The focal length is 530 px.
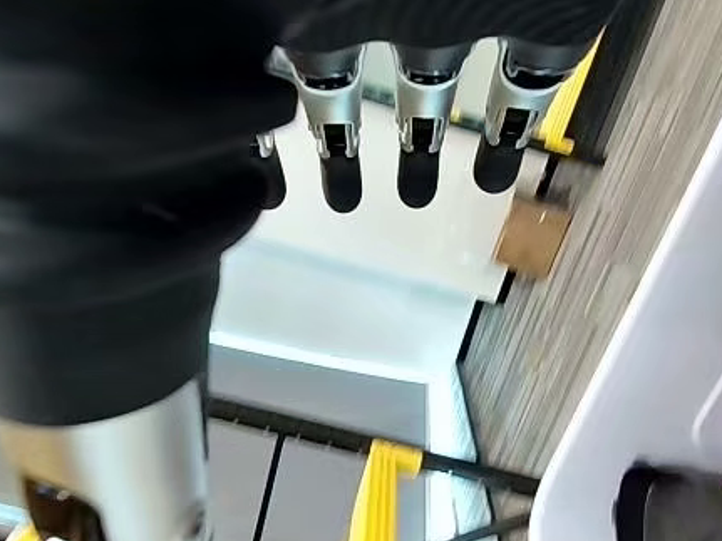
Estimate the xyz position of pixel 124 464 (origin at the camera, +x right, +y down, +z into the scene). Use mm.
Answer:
(-30, 25, 68)

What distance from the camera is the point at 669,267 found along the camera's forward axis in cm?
32.5

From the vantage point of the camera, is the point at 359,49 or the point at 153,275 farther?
the point at 359,49

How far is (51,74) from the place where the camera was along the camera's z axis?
46 mm

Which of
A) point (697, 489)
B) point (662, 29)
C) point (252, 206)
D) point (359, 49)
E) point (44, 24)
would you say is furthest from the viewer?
point (662, 29)

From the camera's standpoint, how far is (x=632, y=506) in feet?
1.145

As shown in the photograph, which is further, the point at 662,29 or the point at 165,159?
the point at 662,29

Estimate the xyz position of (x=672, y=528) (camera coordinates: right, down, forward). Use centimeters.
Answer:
(19.2, 15.9, 31.2)

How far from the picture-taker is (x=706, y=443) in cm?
33.8

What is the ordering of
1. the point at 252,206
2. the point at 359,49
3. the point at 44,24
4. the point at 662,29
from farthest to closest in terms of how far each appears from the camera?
the point at 662,29
the point at 359,49
the point at 252,206
the point at 44,24

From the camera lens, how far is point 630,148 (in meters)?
1.152

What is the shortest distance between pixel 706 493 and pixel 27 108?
0.369m

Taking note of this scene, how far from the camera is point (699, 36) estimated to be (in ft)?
3.323

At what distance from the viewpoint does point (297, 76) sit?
148 mm

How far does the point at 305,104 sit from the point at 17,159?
0.360ft

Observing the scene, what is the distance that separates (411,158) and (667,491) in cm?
29.6

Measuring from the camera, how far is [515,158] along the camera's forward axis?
0.507 ft

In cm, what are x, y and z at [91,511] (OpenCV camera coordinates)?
(-3.5, 3.2, 7.0)

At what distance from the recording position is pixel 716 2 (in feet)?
3.254

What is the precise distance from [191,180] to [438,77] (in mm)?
91

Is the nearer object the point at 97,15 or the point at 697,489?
the point at 97,15

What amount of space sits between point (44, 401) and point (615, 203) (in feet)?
4.168
